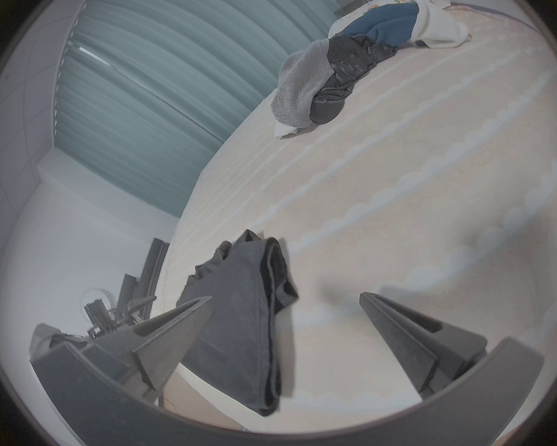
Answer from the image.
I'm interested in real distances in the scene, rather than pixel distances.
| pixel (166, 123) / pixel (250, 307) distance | 1847 mm |
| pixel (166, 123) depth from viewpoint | 1222 mm |
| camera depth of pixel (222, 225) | 380 mm |
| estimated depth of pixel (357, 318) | 103 mm |
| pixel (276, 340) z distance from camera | 145 mm |
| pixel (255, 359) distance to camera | 132 mm |
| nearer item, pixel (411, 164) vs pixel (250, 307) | pixel (411, 164) |
